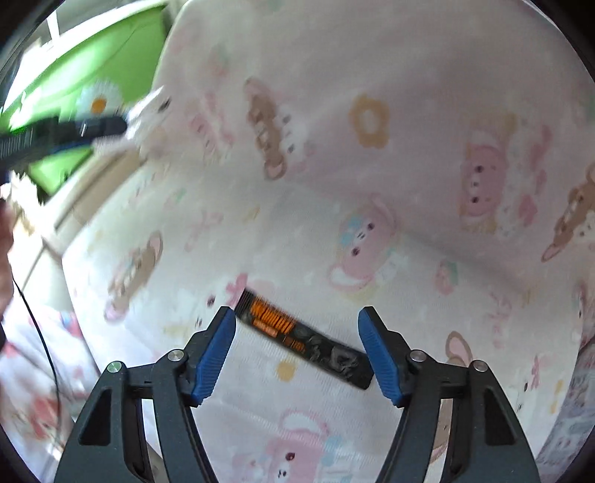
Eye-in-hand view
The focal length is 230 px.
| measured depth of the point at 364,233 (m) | 0.173 |
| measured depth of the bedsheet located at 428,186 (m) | 0.124 |
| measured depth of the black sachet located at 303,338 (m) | 0.137 |
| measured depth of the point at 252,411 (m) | 0.113 |
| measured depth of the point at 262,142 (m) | 0.185 |
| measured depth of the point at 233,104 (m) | 0.170 |
